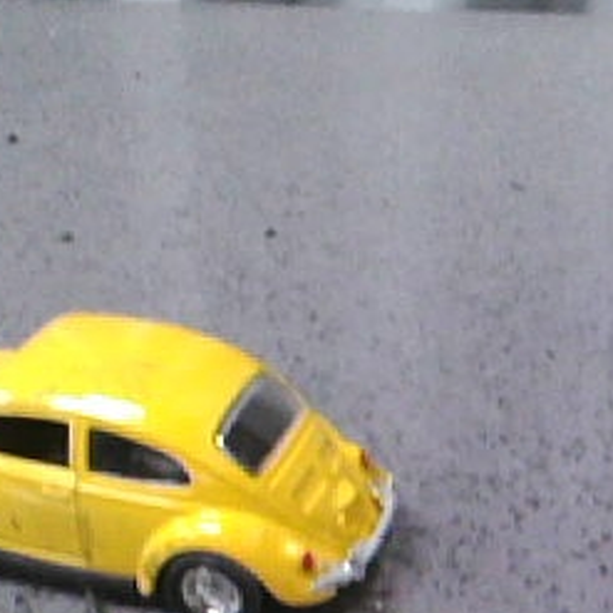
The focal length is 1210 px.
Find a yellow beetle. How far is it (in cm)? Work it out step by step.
Pixel: (127, 447)
Endpoints: (84, 566), (138, 319)
Span in the image = √((138 − 84)² + (566 − 319)²) = 253 px
True span ≈ 4.8 cm
Depth = focal length × true span / span in the image = 1210 × 4.8 / 253 = 23.0 cm
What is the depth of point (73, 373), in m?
0.22
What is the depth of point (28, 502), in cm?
21.9
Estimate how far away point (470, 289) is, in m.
0.35
